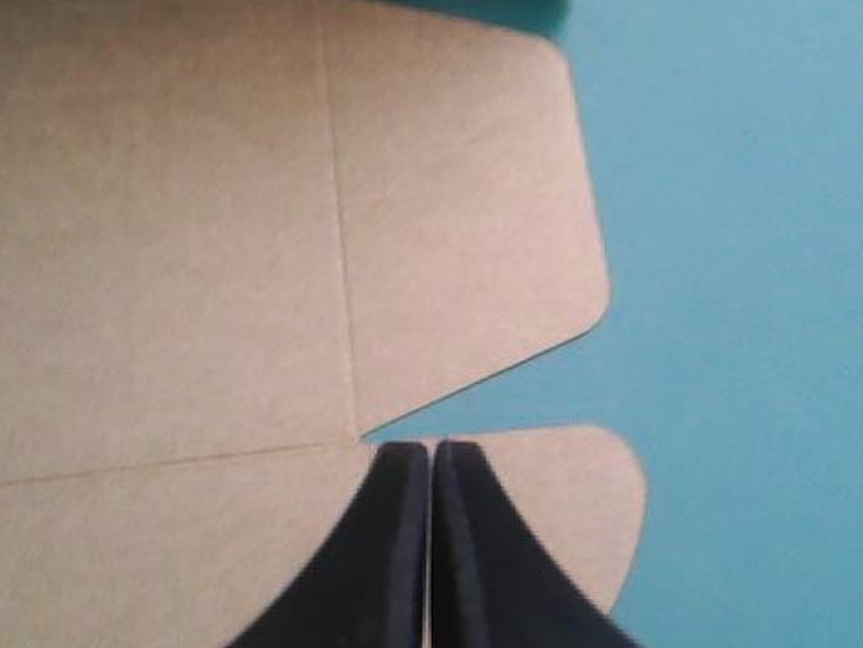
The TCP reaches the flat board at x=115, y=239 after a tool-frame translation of 10.6 cm to the left, 2.6 cm down and 18.8 cm forward.
